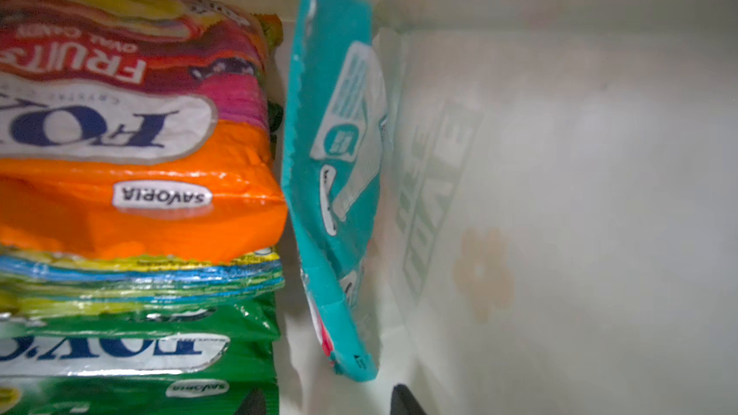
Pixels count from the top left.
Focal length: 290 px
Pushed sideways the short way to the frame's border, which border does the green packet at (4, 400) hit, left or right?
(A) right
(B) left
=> (B)
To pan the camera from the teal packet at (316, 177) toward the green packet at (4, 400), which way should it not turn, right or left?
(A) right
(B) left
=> (A)
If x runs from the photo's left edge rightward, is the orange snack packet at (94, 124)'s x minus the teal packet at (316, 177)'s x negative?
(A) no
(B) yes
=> (B)
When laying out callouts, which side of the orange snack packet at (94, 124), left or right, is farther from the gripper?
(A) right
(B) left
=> (B)
